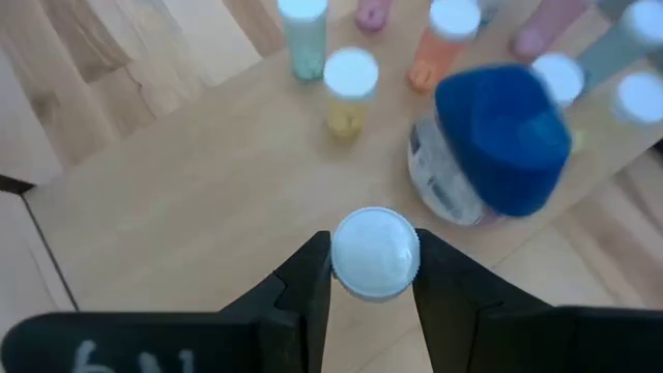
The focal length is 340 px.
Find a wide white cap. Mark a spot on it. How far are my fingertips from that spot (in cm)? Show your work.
Where the fingertips would meet: at (368, 245), depth ≈ 10.9 cm
Wide white cap: at (376, 239), depth ≈ 9.8 cm
Forward = object depth - fingertip depth = 9.8 - 10.9 = -1.1 cm
Right of the fingertips ≈ 0.1 cm
Down from the fingertips ≈ -0.3 cm
Total distance = √(forward² + right² + down²) = √((-1.1)² + 0.1² + (-0.3)²) = 1.1 cm
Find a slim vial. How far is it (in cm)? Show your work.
Position in the image: (309, 39)
Edges: (287, 40), (325, 40)
Span in the image = 325 - 287 = 38 px
Actual span ≈ 2.2 cm
Distance = focal length × actual span / span in the image = 340 × 2.2 / 38 = 19.7 cm
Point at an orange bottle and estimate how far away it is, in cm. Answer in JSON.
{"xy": [450, 31], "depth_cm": 17.0}
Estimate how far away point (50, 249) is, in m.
0.20
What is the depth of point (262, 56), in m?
0.28
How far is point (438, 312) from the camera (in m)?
0.08
